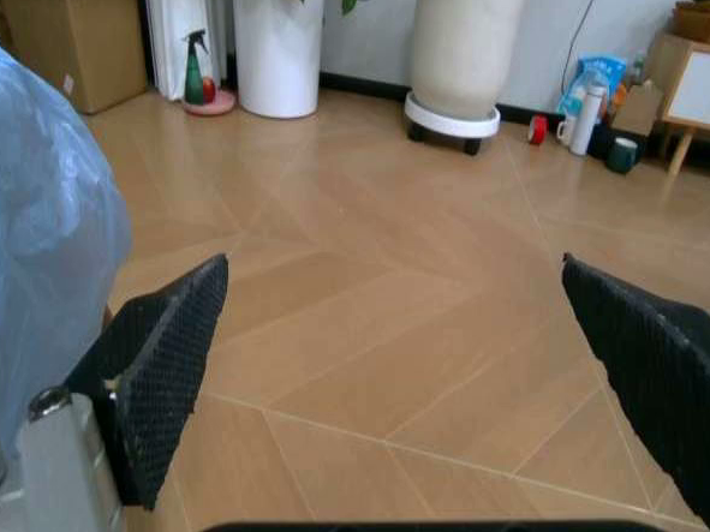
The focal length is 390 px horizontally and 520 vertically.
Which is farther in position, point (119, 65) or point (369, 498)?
point (119, 65)

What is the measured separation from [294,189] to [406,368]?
635 millimetres

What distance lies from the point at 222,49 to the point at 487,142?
129.1cm

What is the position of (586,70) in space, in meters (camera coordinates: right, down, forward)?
(1.063, -0.672, 1.765)

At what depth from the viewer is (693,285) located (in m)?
1.057

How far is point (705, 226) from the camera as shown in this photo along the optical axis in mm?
1329

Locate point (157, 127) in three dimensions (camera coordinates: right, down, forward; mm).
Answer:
(-732, -385, 1434)

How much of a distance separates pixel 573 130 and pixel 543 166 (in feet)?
1.012

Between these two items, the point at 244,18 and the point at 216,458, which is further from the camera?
the point at 244,18

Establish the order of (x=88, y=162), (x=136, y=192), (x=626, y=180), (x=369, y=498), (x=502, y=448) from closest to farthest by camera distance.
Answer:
(x=88, y=162), (x=369, y=498), (x=502, y=448), (x=136, y=192), (x=626, y=180)

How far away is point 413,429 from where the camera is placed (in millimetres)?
647

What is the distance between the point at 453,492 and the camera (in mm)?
578

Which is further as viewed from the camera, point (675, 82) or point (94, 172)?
point (675, 82)

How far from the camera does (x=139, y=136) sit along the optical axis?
1.368m

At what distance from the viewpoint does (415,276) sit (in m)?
0.946

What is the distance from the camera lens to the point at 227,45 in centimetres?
197.1

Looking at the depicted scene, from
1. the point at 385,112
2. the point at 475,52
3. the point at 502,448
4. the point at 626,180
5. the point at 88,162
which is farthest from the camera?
the point at 385,112

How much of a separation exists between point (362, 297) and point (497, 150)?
107.3 centimetres

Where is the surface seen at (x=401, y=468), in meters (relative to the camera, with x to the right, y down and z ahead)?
(0.072, 0.232, 0.594)

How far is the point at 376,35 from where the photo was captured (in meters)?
1.954

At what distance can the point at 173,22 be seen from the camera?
1.556 meters

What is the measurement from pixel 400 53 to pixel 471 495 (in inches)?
68.87

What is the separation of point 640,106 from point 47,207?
198.7 centimetres
